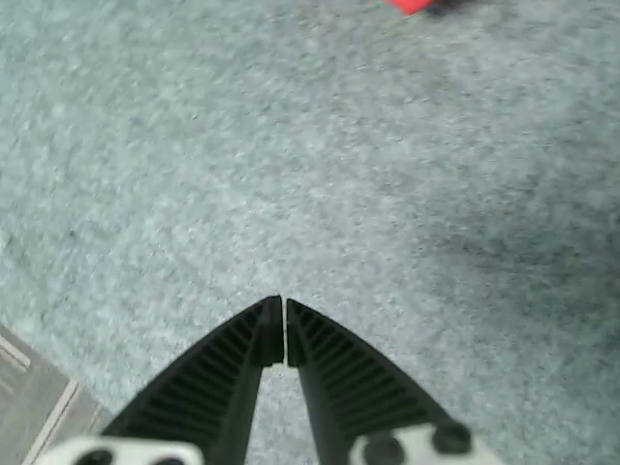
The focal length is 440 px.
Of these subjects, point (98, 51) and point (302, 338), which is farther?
point (98, 51)

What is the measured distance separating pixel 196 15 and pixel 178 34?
0.01m

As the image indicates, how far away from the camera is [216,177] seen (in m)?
0.25

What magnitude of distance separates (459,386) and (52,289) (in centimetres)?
24.5

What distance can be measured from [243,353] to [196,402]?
0.02 m

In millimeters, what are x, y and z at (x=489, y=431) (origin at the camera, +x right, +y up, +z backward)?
(90, -98, -218)

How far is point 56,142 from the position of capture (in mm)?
276

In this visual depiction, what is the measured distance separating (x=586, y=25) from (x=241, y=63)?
17.9cm

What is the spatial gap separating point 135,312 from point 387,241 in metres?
0.15

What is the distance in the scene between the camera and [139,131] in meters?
0.26

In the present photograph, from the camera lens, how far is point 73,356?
270 mm

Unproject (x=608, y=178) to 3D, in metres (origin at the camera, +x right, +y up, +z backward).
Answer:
(0.145, 0.026, -0.211)

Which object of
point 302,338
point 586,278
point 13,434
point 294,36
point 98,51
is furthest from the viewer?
point 13,434

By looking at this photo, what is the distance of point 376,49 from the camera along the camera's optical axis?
235mm

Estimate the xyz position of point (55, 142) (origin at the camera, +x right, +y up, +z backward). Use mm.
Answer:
(-159, 57, -276)

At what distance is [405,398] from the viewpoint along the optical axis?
8.8 cm

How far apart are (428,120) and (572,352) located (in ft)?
0.44

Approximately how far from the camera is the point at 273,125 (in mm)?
247

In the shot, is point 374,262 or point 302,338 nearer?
point 302,338

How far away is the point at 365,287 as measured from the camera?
0.770ft

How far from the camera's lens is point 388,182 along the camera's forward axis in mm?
233

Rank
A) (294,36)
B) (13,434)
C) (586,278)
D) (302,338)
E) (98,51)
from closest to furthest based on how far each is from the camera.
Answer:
1. (302,338)
2. (586,278)
3. (294,36)
4. (98,51)
5. (13,434)

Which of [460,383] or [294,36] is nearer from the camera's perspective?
[460,383]
